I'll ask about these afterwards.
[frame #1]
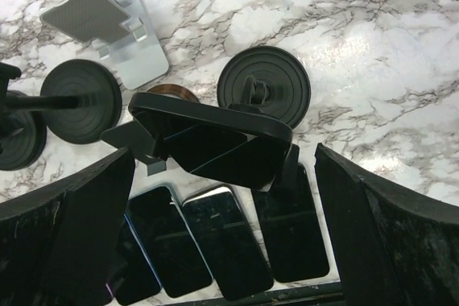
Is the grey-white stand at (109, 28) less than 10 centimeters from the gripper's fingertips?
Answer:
Nope
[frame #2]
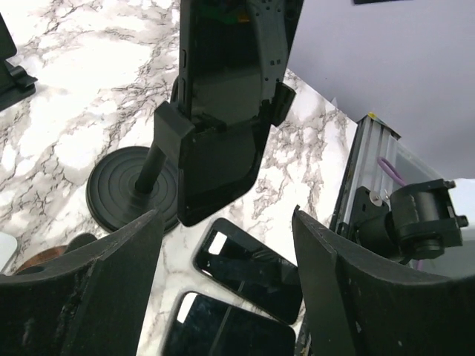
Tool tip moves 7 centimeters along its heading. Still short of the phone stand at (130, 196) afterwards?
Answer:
Yep
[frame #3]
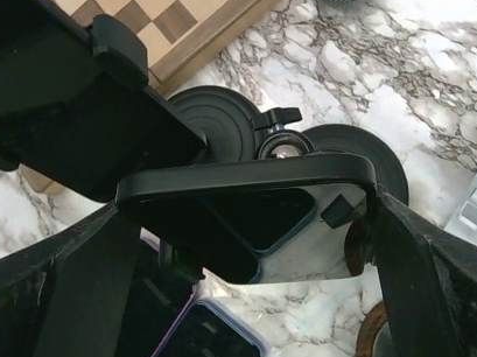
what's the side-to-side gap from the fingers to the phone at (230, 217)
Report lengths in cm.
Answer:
0.8 to the left
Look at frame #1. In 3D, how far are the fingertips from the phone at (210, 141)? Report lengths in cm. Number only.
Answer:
0.9
